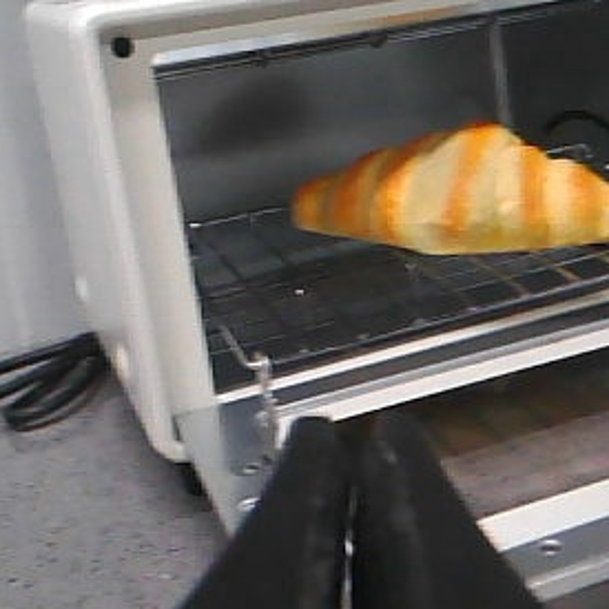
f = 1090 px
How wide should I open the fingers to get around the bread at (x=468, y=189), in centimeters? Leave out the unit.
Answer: 5.4
